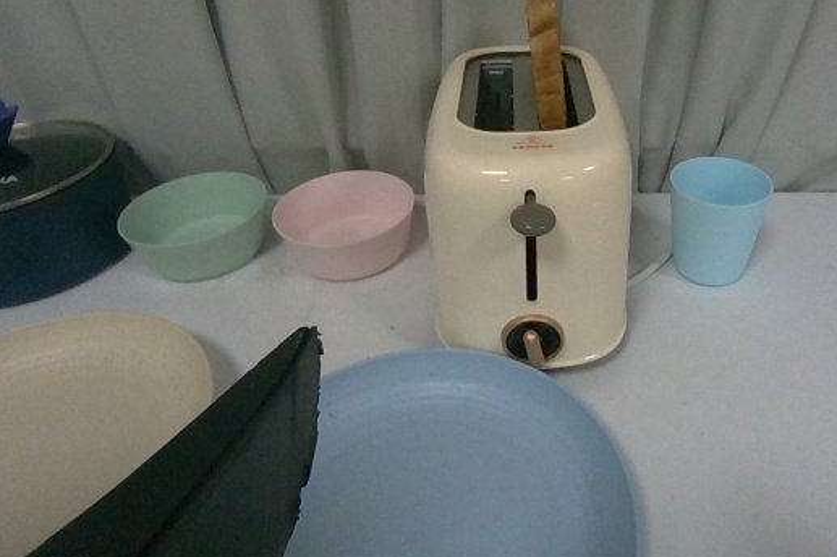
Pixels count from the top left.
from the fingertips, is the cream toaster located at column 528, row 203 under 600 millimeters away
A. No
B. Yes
B. Yes

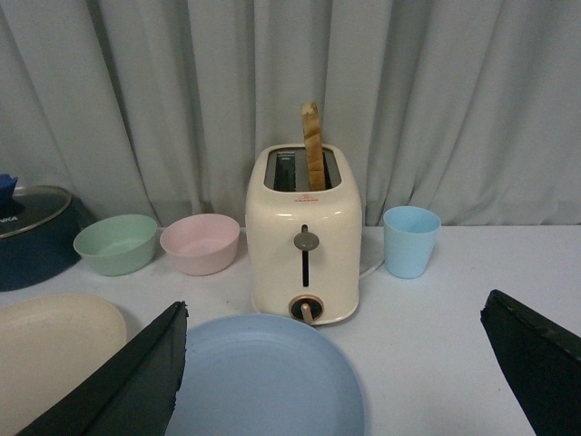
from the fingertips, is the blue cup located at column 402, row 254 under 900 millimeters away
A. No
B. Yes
B. Yes

